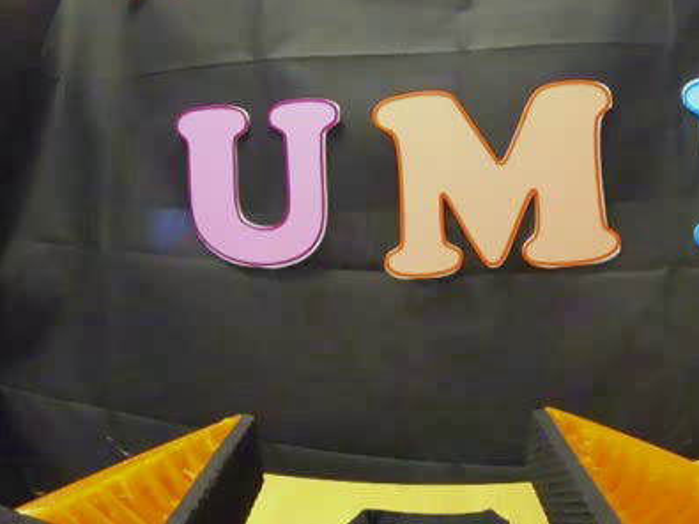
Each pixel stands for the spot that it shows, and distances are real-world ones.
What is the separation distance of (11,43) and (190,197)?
0.493m

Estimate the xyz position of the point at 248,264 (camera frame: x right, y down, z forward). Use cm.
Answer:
(-15.7, 0.8, 87.2)

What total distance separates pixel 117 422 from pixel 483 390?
0.650 meters

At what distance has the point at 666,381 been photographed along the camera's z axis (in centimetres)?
70.5

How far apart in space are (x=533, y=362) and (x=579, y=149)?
343 millimetres

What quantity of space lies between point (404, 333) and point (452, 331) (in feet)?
0.225

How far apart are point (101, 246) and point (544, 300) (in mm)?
750

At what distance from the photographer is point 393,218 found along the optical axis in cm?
79.1

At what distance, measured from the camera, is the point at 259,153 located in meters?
0.863

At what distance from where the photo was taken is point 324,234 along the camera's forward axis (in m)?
0.828

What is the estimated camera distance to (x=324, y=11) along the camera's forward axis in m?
0.820

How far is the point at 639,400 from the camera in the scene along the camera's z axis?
723 mm

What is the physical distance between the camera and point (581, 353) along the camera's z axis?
736 mm

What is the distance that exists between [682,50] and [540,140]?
26.1 cm

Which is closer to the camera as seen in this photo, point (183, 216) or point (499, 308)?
point (499, 308)

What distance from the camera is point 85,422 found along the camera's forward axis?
0.951 metres

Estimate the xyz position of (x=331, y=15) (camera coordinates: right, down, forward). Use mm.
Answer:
(-34, -444, 815)

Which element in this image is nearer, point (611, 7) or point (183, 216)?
point (611, 7)

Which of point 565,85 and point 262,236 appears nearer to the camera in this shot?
point 565,85

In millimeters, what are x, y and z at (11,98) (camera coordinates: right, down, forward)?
(-653, -311, 887)

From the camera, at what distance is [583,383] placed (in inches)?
29.27
